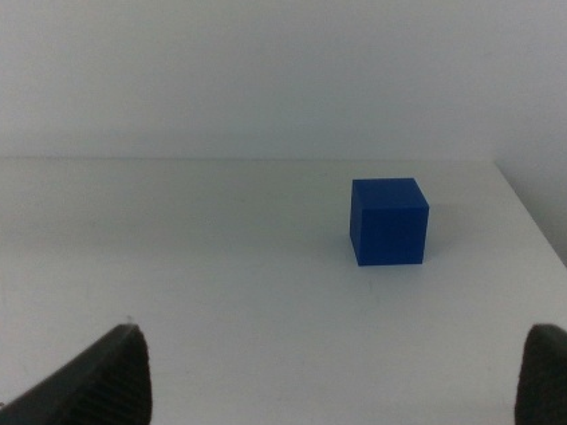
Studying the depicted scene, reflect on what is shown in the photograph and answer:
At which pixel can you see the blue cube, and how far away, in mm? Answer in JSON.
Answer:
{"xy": [388, 220], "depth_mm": 449}

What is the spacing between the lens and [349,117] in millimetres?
634

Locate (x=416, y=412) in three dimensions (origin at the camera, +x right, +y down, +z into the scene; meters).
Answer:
(0.075, 0.113, 0.342)

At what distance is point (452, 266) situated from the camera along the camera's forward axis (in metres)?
0.47

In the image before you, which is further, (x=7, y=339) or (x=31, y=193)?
(x=31, y=193)

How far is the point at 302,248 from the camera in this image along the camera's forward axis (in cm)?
49.3

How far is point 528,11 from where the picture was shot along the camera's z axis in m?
0.58

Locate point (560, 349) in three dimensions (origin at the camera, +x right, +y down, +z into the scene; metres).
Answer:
(0.047, 0.023, 0.101)

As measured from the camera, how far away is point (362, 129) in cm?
64.0

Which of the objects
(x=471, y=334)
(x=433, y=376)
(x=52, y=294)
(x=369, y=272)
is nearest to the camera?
(x=433, y=376)

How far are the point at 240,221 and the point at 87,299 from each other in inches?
5.90

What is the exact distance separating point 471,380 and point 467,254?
0.14 metres

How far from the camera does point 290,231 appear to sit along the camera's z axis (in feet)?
1.70

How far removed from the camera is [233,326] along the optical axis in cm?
40.5

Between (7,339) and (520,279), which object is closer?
(7,339)

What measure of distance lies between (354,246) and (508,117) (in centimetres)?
26.2

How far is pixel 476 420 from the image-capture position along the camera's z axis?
337mm

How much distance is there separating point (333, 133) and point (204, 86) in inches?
5.60
